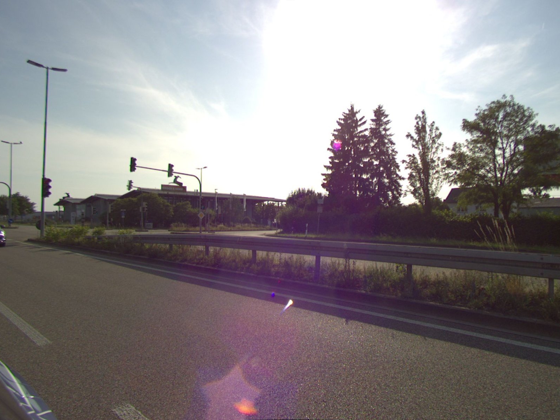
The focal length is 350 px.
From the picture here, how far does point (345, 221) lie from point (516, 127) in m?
16.0

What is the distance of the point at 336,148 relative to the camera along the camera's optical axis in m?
44.4

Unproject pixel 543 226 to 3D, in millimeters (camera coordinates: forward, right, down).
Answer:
(22948, 17800, 1106)

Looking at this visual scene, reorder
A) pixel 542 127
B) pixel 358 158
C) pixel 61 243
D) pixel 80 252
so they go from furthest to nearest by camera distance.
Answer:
pixel 358 158 → pixel 542 127 → pixel 61 243 → pixel 80 252

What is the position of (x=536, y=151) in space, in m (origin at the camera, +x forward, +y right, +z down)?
(23.42, 17.72, -3.90)

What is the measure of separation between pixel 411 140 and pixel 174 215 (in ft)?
164

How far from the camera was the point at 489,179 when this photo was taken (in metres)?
27.8

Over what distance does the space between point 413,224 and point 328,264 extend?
2208cm

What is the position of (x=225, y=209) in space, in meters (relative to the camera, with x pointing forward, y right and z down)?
(79.89, -12.29, -0.23)

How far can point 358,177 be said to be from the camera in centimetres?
4642

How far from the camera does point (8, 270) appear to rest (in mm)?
10189

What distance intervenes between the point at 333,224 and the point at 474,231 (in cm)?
1333

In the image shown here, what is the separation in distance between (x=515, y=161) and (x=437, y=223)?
7.07m

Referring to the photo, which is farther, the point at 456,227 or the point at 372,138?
the point at 372,138

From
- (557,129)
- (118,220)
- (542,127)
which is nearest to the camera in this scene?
(557,129)

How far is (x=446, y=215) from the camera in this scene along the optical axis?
96.4ft

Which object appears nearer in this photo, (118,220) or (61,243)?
(61,243)

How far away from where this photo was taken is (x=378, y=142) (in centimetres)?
4335

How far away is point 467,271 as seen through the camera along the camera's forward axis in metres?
5.57

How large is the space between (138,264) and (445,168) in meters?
23.2

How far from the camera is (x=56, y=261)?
1205 centimetres

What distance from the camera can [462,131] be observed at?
25.6 meters

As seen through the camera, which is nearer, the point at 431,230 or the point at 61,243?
the point at 61,243
